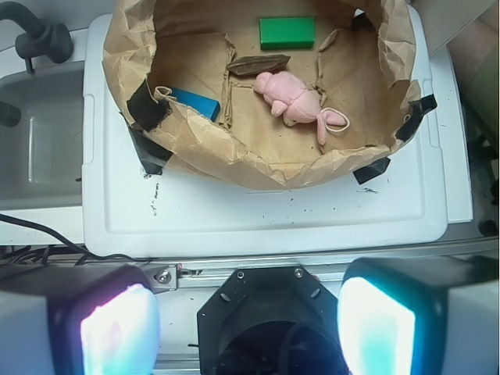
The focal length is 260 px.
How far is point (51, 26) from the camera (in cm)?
27.5
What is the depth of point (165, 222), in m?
0.284
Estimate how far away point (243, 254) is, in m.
0.279
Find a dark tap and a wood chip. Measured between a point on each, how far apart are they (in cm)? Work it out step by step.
Dark tap: at (39, 35), depth ≈ 26.8 cm
Wood chip: at (259, 64), depth ≈ 27.8 cm
Gap in the image plane ≈ 25.6 cm
Depth gap = 27.8 - 26.8 = 1.0 cm
Distance = √(gap in the image plane² + depth gap²) = √(25.6² + 1.0²) = 25.6 cm
